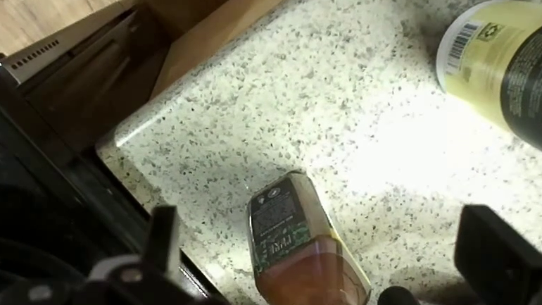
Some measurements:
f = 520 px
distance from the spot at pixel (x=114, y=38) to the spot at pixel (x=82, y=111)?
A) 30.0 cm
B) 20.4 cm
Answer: A) 30.0 cm
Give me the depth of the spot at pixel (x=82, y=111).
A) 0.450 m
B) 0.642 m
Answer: A) 0.450 m
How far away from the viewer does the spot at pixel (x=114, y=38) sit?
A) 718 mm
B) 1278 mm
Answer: A) 718 mm
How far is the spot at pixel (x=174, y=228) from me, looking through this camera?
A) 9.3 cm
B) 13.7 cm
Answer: B) 13.7 cm
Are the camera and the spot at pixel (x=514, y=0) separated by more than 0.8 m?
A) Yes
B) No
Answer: B) No
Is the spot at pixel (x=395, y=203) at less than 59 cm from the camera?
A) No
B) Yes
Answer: B) Yes
